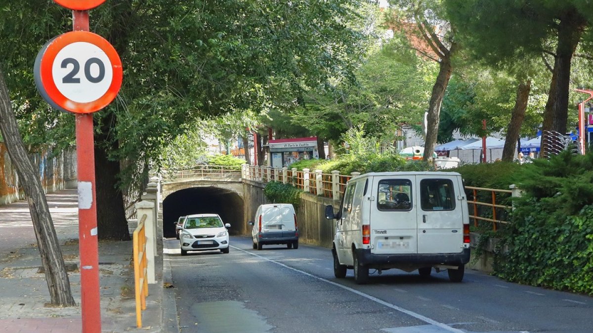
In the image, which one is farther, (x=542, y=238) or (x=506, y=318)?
(x=542, y=238)

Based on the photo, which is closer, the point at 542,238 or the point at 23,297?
the point at 23,297

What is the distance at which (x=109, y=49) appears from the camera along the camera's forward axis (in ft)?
23.1

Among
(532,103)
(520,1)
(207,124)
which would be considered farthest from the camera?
(532,103)

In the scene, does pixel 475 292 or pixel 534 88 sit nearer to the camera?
pixel 475 292

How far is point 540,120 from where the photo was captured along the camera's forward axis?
4425 cm

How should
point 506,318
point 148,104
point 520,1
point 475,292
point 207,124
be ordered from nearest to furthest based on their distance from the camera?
point 506,318 < point 475,292 < point 148,104 < point 520,1 < point 207,124

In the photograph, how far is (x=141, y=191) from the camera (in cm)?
2448

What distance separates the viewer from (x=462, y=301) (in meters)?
11.6

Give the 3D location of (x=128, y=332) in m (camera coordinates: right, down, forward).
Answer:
(-1.75, 1.72, 8.54)

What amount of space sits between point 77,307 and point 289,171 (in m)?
32.9

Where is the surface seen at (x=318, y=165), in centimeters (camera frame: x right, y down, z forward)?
(106, -5, 3950)

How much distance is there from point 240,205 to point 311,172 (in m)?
22.4

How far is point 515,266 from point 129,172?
8788 mm

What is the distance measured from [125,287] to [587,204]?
7.16 metres

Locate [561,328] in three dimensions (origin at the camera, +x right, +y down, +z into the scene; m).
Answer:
(2.87, 1.76, 8.92)

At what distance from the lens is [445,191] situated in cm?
1414

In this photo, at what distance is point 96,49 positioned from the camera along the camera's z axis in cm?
696

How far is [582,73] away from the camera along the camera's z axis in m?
23.4

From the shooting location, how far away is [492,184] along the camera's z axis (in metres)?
17.7

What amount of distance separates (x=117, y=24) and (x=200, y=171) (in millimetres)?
43065

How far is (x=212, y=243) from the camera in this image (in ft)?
96.2

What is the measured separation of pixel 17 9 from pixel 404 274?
30.0 feet
